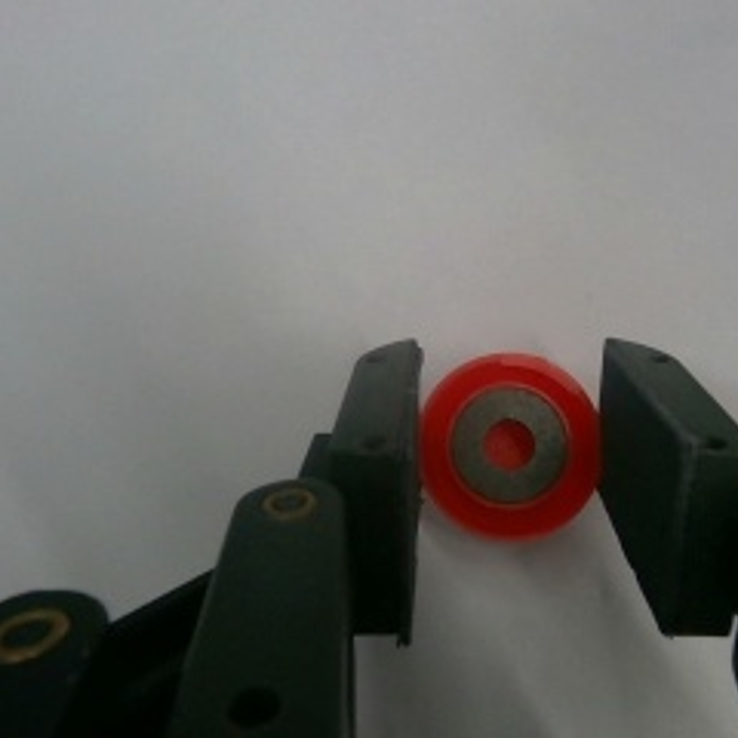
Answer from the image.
The picture puts the small red wheel at pixel (508, 419) at a depth of 9 cm.
A string stretched from the small red wheel at pixel (508, 419) to the grey metal hub at pixel (505, 484) would measure 1 cm.
